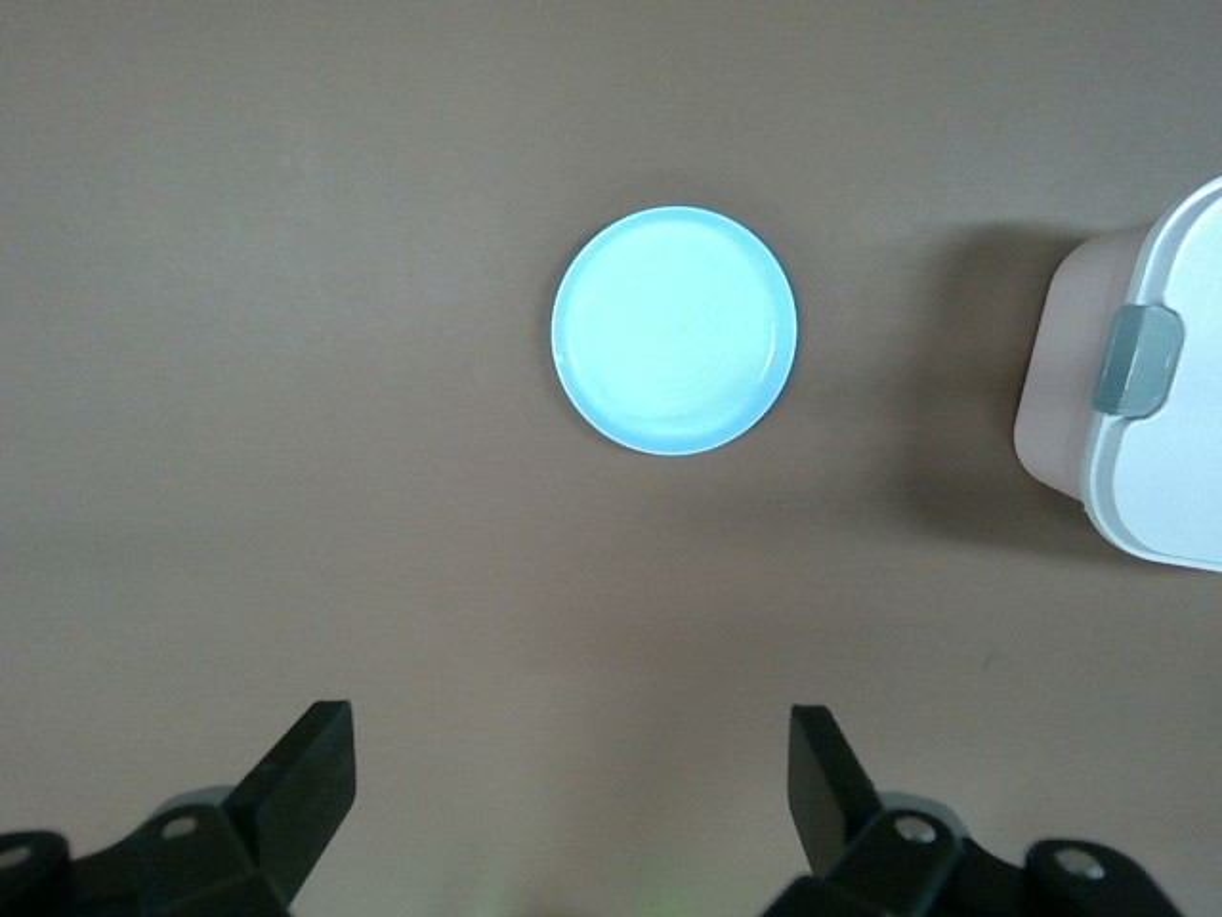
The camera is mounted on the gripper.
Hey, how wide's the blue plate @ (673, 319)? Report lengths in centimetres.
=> about 19 cm
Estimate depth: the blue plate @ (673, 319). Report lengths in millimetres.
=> about 575 mm
